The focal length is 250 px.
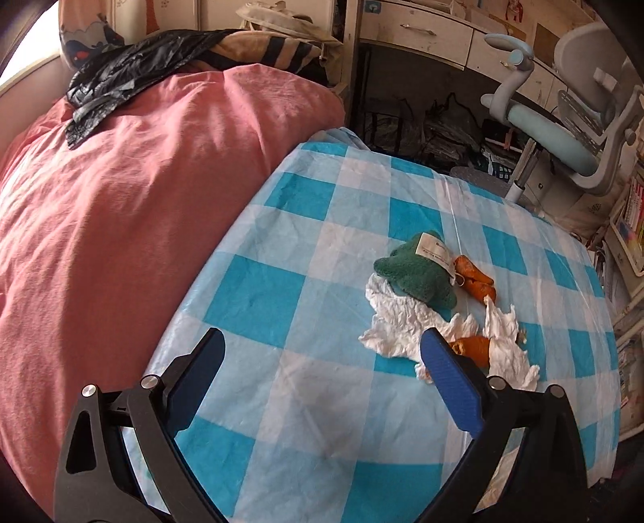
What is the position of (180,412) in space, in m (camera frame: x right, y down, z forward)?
(-0.047, 0.051, 0.062)

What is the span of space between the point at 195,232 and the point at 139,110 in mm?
291

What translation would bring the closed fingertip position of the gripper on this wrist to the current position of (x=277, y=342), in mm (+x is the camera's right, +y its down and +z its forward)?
(-26, 14, 11)

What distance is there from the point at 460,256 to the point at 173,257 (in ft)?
0.735

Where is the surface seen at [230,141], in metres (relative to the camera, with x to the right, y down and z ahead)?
(-0.097, -0.130, 0.234)

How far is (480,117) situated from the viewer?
3.530 ft

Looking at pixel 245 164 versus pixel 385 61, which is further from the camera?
pixel 385 61

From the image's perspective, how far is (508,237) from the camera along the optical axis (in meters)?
0.221

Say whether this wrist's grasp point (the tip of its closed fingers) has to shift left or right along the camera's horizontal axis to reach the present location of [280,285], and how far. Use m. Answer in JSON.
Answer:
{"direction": "left", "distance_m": 0.027}

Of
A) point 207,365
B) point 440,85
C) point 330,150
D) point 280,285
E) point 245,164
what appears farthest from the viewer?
point 440,85

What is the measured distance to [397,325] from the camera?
0.478 ft

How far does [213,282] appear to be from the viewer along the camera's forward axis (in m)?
0.162

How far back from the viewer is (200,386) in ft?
0.262

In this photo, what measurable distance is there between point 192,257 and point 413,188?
9.01 inches

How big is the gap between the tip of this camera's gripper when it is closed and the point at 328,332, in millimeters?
22

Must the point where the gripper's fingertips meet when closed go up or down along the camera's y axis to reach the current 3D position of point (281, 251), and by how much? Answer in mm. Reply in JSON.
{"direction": "up", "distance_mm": 42}

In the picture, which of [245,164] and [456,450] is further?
[245,164]

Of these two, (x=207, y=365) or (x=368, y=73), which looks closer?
(x=207, y=365)

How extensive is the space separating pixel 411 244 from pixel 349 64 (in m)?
0.829

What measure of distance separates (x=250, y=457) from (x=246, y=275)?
0.119 m

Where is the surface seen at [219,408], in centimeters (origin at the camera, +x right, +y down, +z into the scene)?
(-5.7, 8.2, 11.2)

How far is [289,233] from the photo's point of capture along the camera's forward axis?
0.642ft

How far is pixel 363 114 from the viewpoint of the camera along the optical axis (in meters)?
1.044

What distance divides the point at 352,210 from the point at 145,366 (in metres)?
0.207

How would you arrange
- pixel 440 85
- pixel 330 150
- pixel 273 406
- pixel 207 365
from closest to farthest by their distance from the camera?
1. pixel 207 365
2. pixel 273 406
3. pixel 330 150
4. pixel 440 85

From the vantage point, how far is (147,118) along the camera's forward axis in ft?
0.812

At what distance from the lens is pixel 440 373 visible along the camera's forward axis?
3.39 inches
